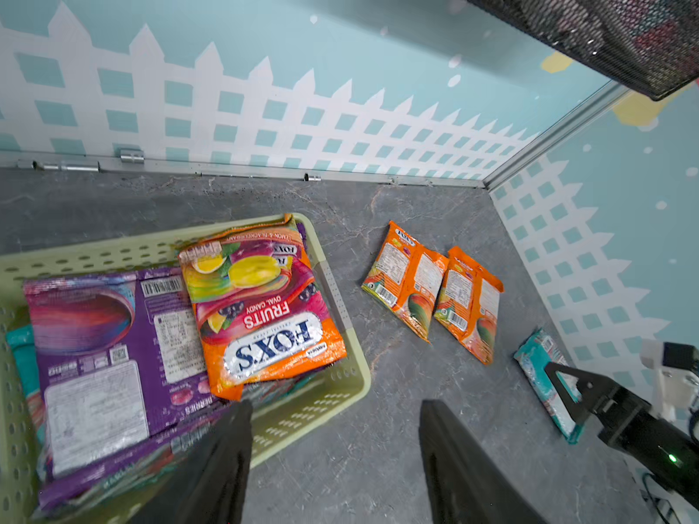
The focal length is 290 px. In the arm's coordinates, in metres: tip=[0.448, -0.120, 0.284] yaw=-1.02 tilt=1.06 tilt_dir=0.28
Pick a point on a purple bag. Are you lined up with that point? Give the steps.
Purple bag: pixel (107, 336)
Spot straight below the gripper: (220, 433)
Offset right in the image ≈ -0.111 m
Offset up in the image ≈ 0.066 m
Image right, in the arm's axes = (cos(yaw), sin(yaw)) = (cos(-1.02), sin(-1.02)) = (0.523, -0.852)
Image up, in the arm's axes = (-sin(yaw), cos(yaw)) = (0.852, 0.523)
Move = offset right × image right + offset up × image up = -0.111 × (0.523, -0.852) + 0.066 × (0.852, 0.523) = (-0.002, 0.129) m
New position = tip + move = (0.448, -0.120) + (-0.002, 0.129) = (0.446, 0.009) m
Length of the move = √((-0.002)² + 0.129²) = 0.129 m
Lined up (within 0.02 m)? 0.129 ≥ 0.02, so no
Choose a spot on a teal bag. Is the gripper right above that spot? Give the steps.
Teal bag: pixel (20, 336)
Spot straight below the gripper: (220, 433)
Offset right in the image ≈ -0.173 m
Offset up in the image ≈ 0.064 m
Image right, in the arm's axes = (cos(yaw), sin(yaw)) = (cos(-1.02), sin(-1.02)) = (0.523, -0.852)
Image up, in the arm's axes = (-sin(yaw), cos(yaw)) = (0.852, 0.523)
Move = offset right × image right + offset up × image up = -0.173 × (0.523, -0.852) + 0.064 × (0.852, 0.523) = (-0.036, 0.181) m
New position = tip + move = (0.448, -0.120) + (-0.036, 0.181) = (0.412, 0.061) m
Length of the move = √((-0.036)² + 0.181²) = 0.185 m
Lined up (within 0.02 m)? 0.185 ≥ 0.02, so no
